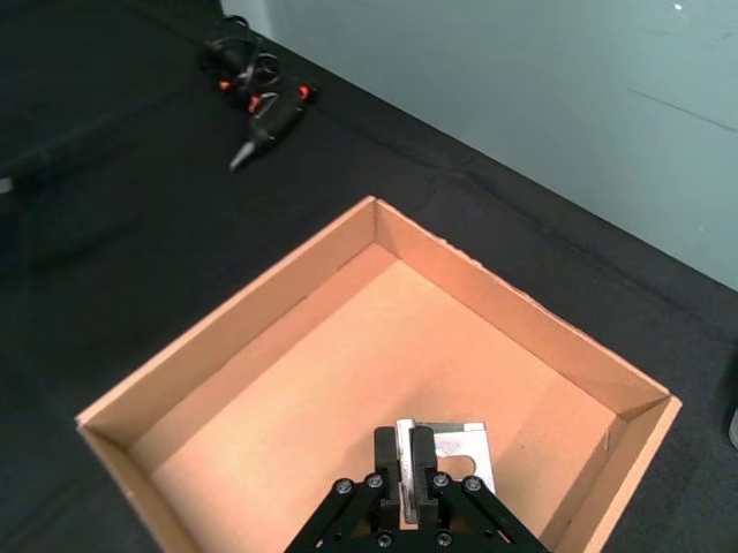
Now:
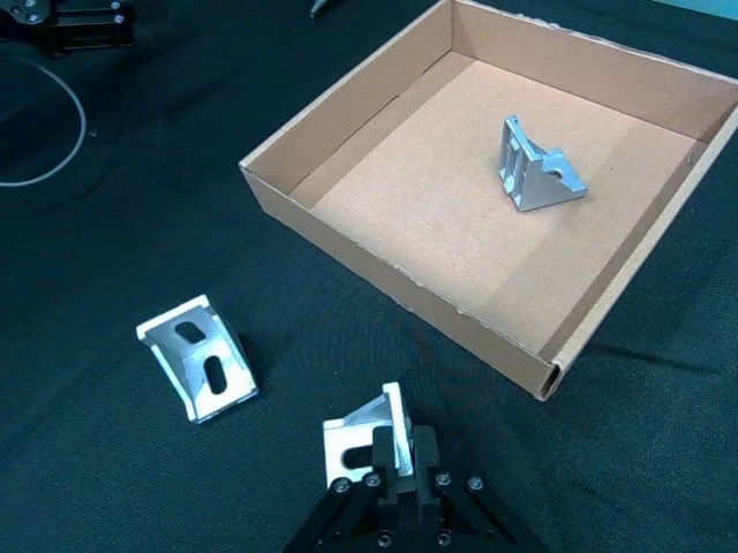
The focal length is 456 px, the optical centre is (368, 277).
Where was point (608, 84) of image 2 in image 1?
[530, 334]
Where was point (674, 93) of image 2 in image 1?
[595, 368]
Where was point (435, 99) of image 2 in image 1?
[345, 309]
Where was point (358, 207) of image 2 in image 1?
[227, 463]
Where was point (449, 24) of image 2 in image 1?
[371, 221]
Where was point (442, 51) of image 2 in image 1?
[363, 244]
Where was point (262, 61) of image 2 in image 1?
[166, 216]
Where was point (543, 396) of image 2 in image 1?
out of view
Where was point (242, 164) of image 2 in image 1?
[81, 419]
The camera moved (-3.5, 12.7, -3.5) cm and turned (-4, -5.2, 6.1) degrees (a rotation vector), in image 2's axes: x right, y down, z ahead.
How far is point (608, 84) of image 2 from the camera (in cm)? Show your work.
In image 1: (530, 334)
Lens distortion: small
Without the rotation = (530, 334) rotated by (4, 5.2, -6.1) degrees = (581, 283)
Disparity in y = 283 - 84 = 199 px
Pixels from centre = 283 - 277 = 6 px
Depth = (focal length * move down - pixels from centre * move ahead) / disparity = (456 * 12.7 - 6 * (-3.5)) / 199 = (5791.2 - (-21)) / 199 = 5812.2 / 199 = 29.2 cm
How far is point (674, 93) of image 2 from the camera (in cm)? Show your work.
In image 1: (595, 368)
Lens distortion: small
Without the rotation = (595, 368) rotated by (4, 5.2, -6.1) degrees = (654, 311)
Disparity in y = 311 - 93 = 218 px
Pixels from centre = 311 - 277 = 34 px
Depth = (focal length * move down - pixels from centre * move ahead) / disparity = (456 * 12.7 - 34 * (-3.5)) / 218 = (5791.2 - (-119)) / 218 = 5910.2 / 218 = 27.1 cm
